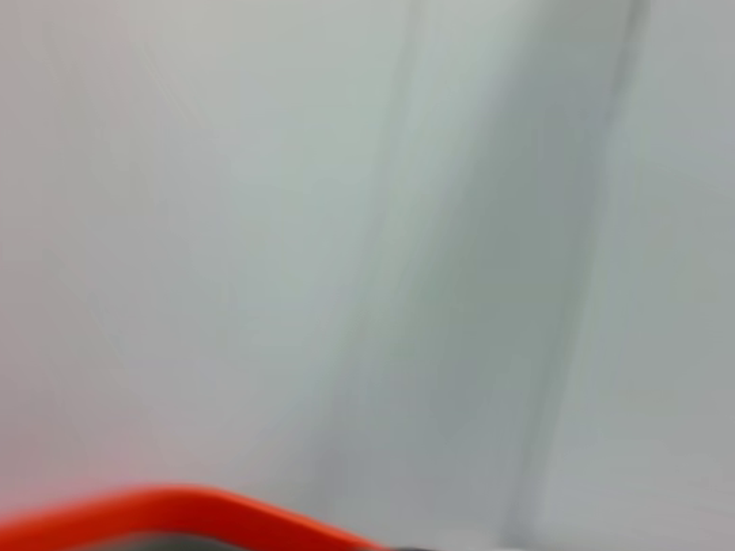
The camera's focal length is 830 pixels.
Relative to the camera, is pixel (313, 54) nearer than pixel (427, 451)?
Answer: Yes.
What is the distance between pixel (56, 547) and pixel (193, 308), measured point to point, in cm? Round it. Just the number.
Answer: 13
Any idea how far pixel (470, 34) is from pixel (313, 54), in cm? Round it. Just the number.
Answer: 18
